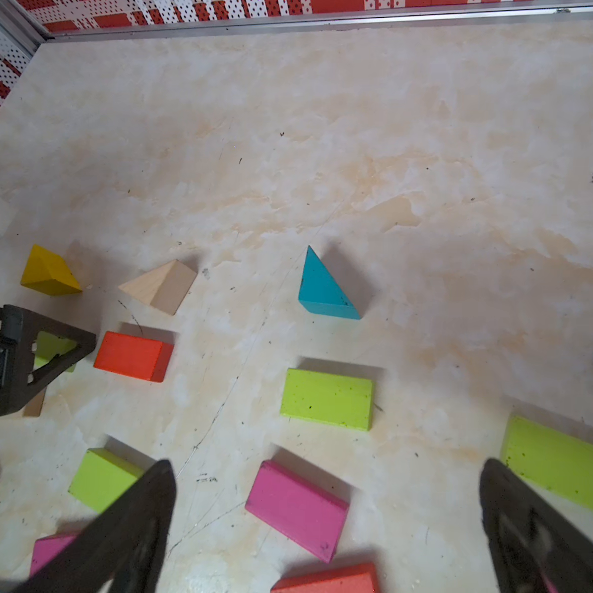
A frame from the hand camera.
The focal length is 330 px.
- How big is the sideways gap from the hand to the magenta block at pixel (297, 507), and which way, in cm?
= left by 1.6
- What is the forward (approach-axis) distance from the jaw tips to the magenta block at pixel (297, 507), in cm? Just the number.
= 6.4
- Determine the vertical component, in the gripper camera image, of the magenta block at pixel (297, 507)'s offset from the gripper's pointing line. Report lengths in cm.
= down by 11.1
